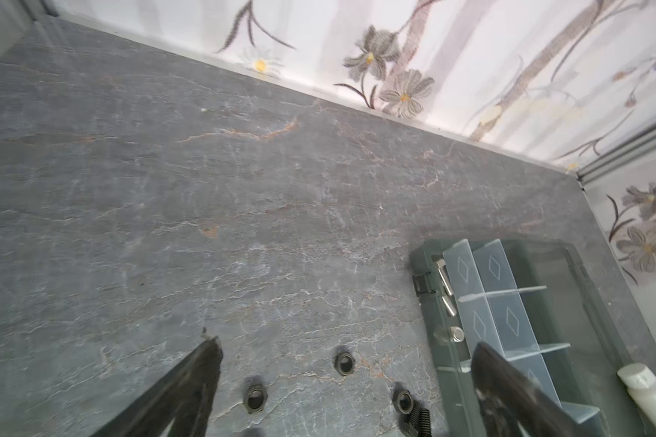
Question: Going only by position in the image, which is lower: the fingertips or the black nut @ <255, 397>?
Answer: The black nut @ <255, 397>

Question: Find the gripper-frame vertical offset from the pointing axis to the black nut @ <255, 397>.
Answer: 177 millimeters down

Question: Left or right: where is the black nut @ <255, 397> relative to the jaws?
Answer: Left

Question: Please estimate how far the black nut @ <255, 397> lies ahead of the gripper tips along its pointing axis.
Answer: 80 millimeters

